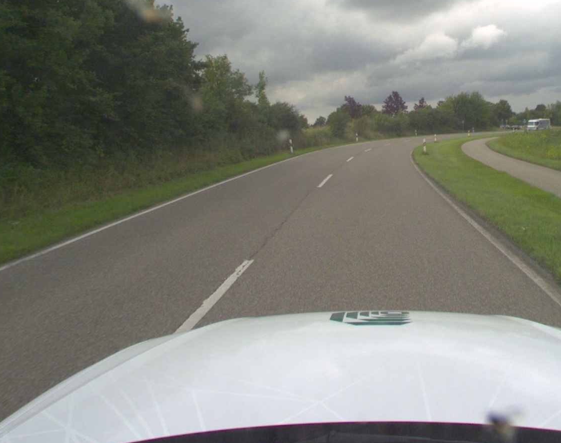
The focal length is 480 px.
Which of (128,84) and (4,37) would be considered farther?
(128,84)

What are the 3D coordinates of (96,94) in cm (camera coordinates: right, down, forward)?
(-568, -405, 1606)

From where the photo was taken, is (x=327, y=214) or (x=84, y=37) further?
(x=84, y=37)

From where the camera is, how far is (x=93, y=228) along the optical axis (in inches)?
370

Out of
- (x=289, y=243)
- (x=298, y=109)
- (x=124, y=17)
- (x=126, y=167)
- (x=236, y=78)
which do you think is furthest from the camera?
(x=298, y=109)

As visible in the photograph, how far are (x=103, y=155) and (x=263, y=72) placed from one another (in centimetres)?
2228

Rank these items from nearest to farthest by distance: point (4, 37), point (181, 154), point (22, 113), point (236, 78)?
point (4, 37), point (22, 113), point (181, 154), point (236, 78)

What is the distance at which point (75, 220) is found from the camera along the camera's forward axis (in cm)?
1009

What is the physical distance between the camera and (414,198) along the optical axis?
1111 cm

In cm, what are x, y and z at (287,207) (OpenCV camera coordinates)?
(22, -32, 1038)

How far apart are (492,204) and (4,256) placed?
26.3ft

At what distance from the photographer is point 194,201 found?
39.9ft

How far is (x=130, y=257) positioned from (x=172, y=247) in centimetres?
56

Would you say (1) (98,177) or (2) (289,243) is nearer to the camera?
(2) (289,243)

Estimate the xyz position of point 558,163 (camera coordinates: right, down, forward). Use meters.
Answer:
(12.70, -2.47, 20.34)

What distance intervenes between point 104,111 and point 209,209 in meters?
9.06

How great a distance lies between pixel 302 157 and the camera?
29.6 metres

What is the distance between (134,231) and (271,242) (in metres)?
2.71

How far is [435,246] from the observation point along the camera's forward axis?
636 centimetres

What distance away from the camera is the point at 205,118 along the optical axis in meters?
26.4

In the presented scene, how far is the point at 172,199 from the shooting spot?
12689 millimetres

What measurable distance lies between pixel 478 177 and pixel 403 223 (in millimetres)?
9241

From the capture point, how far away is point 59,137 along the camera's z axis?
16122 millimetres
